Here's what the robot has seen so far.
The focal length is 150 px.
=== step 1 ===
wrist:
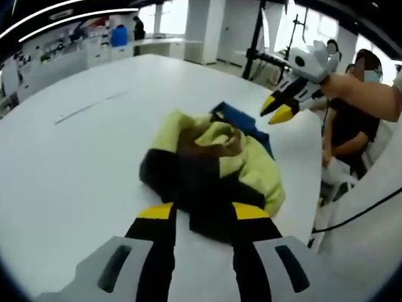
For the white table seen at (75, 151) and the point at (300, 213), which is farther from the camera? white table seen at (75, 151)
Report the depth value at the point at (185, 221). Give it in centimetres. 17.2
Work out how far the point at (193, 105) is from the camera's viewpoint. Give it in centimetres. 38.1
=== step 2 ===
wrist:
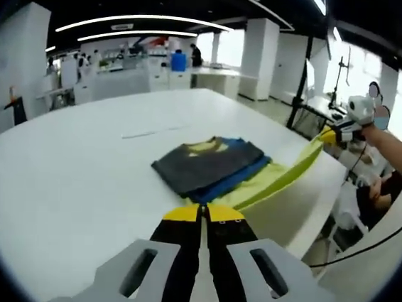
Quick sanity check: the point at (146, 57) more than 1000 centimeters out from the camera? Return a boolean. false
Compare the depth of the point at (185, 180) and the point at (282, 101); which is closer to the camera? point at (185, 180)
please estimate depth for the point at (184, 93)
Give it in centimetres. 102.9
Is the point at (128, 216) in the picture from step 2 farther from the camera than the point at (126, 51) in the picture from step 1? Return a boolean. false
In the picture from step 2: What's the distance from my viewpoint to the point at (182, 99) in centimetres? 89.1
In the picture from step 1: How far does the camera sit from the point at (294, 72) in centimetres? 23.5
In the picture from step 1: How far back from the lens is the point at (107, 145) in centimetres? 24.2
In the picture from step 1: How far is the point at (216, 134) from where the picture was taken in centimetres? 21.5
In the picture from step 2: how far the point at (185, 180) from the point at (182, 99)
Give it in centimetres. 67.9
